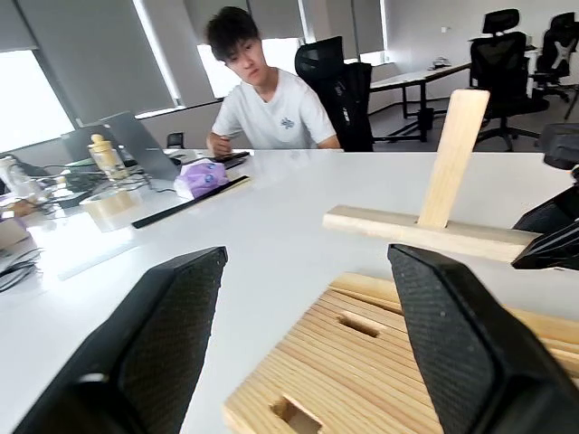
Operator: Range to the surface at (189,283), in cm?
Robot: It's roughly 7.3 cm from the lens.
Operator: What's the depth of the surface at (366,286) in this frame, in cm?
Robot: The camera is 27.0 cm from the surface at (366,286).
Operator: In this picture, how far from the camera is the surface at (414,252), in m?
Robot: That's 0.083 m.
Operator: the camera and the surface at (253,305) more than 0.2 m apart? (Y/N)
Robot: Y.
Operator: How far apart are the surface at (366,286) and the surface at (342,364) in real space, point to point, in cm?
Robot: My estimate is 9.1 cm.
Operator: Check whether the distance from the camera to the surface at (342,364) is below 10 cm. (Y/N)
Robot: N.
